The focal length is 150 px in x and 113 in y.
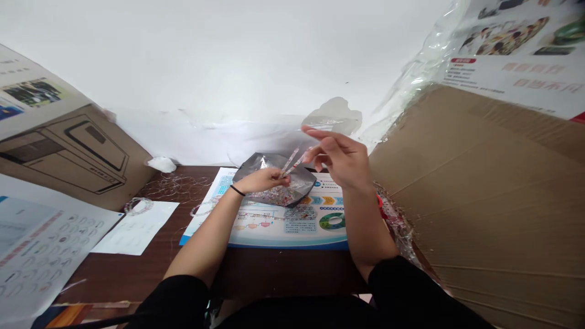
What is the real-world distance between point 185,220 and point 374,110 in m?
0.572

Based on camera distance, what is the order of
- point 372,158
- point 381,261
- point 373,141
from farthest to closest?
point 372,158
point 373,141
point 381,261

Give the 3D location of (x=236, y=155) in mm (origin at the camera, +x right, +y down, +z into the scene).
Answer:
(-159, -38, 428)

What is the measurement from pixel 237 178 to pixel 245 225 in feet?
0.544

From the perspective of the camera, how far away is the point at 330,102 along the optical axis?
309 mm

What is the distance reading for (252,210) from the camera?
1.288 feet

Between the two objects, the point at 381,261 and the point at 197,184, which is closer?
the point at 381,261

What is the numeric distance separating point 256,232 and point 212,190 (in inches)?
8.06

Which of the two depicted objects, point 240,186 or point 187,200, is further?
point 187,200

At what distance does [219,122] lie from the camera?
34.9cm

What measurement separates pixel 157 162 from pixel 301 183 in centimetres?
44.9

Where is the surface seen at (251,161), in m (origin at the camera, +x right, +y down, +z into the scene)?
(-0.117, -0.014, 0.438)

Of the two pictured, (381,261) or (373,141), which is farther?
(373,141)

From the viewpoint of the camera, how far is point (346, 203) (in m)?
0.256

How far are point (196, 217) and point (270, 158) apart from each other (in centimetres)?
29.4

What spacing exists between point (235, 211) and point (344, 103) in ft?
1.226

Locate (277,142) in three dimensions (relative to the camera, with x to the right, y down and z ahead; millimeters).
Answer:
(-36, -84, 399)

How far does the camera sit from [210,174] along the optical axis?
0.482 meters

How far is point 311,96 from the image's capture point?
0.302 m

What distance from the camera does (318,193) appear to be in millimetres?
444

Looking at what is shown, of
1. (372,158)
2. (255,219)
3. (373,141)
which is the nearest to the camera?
(255,219)

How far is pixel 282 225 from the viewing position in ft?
1.202

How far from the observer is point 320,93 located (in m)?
0.295
